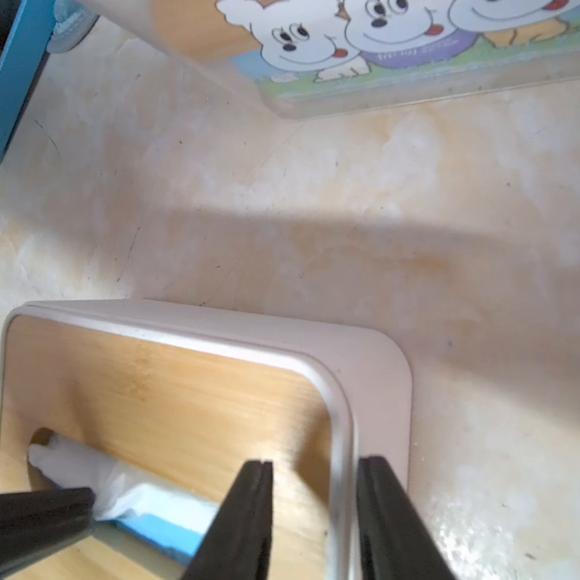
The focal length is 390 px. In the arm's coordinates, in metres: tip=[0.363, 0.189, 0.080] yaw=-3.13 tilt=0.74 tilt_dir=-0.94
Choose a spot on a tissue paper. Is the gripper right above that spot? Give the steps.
Tissue paper: at (88, 468)
Where the gripper would land: (318, 484)
Error right in the picture ≈ -0.096 m
Error up in the picture ≈ -0.013 m, ignoring height (the point only appears above the landing spot because of the viewpoint)
Picture right, in the arm's axes = (cos(yaw), sin(yaw)) = (cos(-3.13), sin(-3.13)) = (-1.000, -0.012)
Picture up, in the arm's axes = (-sin(yaw), cos(yaw)) = (0.012, -1.000)
Move = error right × picture right + error up × picture up = -0.096 × (-1.000, -0.012) + (-0.013) × (0.012, -1.000) = (0.096, 0.014) m
New position = tip + move = (0.363, 0.189) + (0.096, 0.014) = (0.459, 0.203) m
Length of the move = √(0.096² + 0.014²) = 0.097 m
Lined up (within 0.02 m)? 0.097 ≥ 0.02, so no
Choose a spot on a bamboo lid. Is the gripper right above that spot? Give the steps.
Bamboo lid: at (171, 402)
Where the gripper would land: (318, 484)
Error right in the picture ≈ -0.053 m
Error up in the picture ≈ 0.014 m
Picture right, in the arm's axes = (cos(yaw), sin(yaw)) = (cos(-3.13), sin(-3.13)) = (-1.000, -0.012)
Picture up, in the arm's axes = (-sin(yaw), cos(yaw)) = (0.012, -1.000)
Move = error right × picture right + error up × picture up = -0.053 × (-1.000, -0.012) + 0.014 × (0.012, -1.000) = (0.053, -0.013) m
New position = tip + move = (0.363, 0.189) + (0.053, -0.013) = (0.416, 0.176) m
Length of the move = √(0.053² + (-0.013)²) = 0.055 m
Lined up (within 0.02 m)? 0.055 ≥ 0.02, so no
